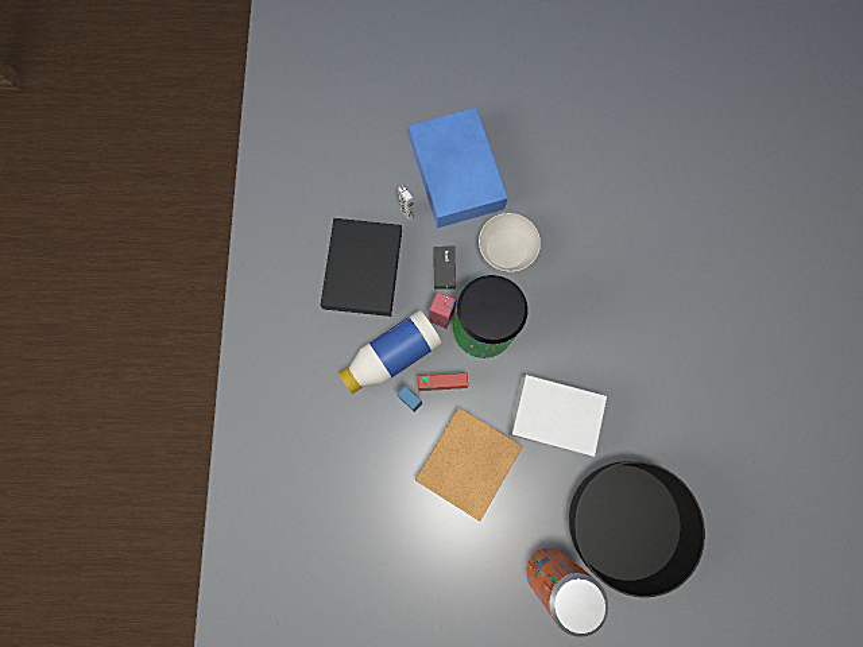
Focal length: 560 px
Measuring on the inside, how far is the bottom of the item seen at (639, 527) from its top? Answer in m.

0.046 meters

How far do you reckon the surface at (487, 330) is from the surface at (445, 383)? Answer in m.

0.101 meters

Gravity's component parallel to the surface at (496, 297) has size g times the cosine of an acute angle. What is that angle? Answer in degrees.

90°

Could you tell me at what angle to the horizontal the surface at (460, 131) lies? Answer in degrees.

0°

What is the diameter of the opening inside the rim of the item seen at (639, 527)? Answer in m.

0.134 meters

